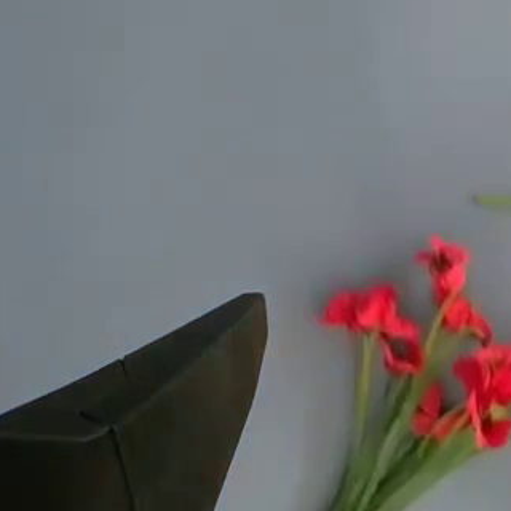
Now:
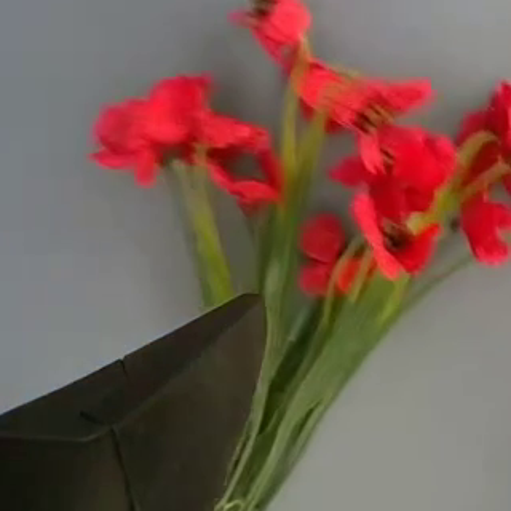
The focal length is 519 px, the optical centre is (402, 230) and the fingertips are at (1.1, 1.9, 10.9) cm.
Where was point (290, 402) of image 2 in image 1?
[383, 502]
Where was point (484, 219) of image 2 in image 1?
out of view
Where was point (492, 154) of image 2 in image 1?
out of view
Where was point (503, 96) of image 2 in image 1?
out of view
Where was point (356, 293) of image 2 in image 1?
[447, 441]
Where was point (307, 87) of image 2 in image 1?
[450, 311]
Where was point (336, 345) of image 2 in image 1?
[424, 471]
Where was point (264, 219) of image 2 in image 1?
[402, 383]
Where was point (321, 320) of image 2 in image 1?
[417, 450]
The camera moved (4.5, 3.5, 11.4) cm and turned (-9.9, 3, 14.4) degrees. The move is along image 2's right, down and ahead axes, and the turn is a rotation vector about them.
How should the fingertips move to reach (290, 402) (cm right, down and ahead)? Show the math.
In image 1: (383, 502)
Lens distortion: small
Corrected for the turn = (383, 502) rotated by (9.9, -3, -14.4) degrees = (411, 397)
Parallax in x = 411 - 290 = 121 px
Pixels from centre = 411 - 402 = 9 px
Depth = (focal length · move right - pixels from centre · move ahead) / parallax = (519 · 4.5 - 9 · 11.4) / 121 = (2335.5 - 102.6) / 121 = 2232.9 / 121 = 18.5 cm
Right of the camera = (x - centre x) · depth / focal length = (290 - 402) · 18.5 / 519 = -4.0 cm
Down from the camera = (y - centre y) · depth / focal length = (402 - 230) · 18.5 / 519 = 6.1 cm
Offset = (right, down, depth) - fingertips = (-4.0, 6.1, 18.5) - (1.1, 1.9, 10.9) = (-5.1, 4.2, 7.6) cm
If I closed now, would that point be between the fingertips? no
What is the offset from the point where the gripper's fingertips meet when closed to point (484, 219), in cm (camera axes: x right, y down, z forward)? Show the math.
In image 1: out of view, so can't triangulate
Depth by eye ≈ 16.1 cm
Right of the camera = (x - centre x) · depth / focal length = (484 - 402) · 16.1 / 519 = 2.5 cm
Down from the camera = (y - centre y) · depth / focal length = (219 - 230) · 16.1 / 519 = -0.3 cm
Offset = (right, down, depth) - fingertips = (2.5, -0.3, 16.1) - (1.1, 1.9, 10.9) = (1.4, -2.2, 5.2) cm
If I closed now, would that point be between the fingertips? no
